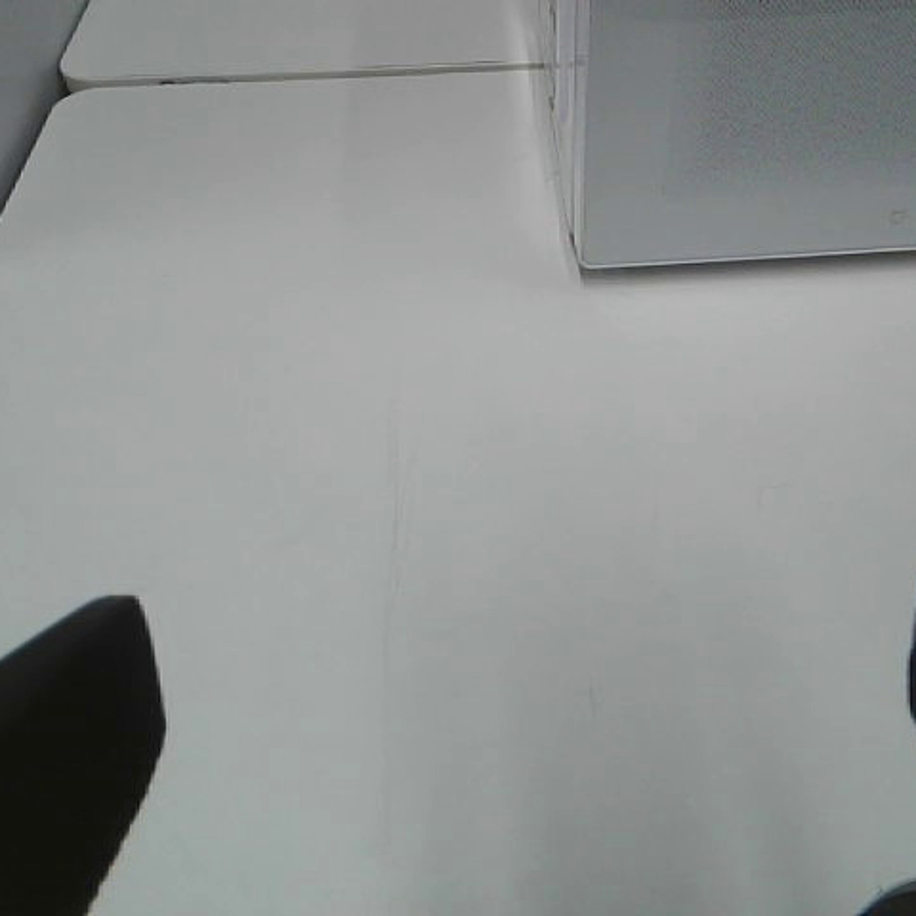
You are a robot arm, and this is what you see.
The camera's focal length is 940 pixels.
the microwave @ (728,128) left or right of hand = right
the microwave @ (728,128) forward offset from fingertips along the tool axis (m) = 0.386
